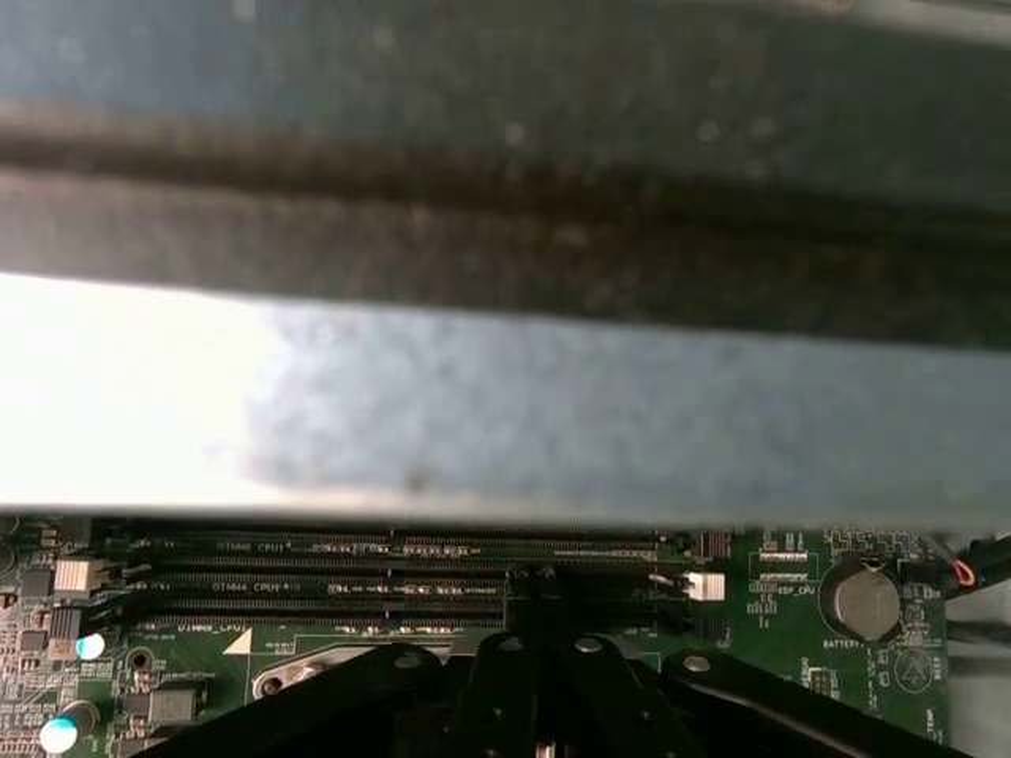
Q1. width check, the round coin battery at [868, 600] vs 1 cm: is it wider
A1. Yes.

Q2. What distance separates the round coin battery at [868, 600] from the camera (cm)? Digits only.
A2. 17.6

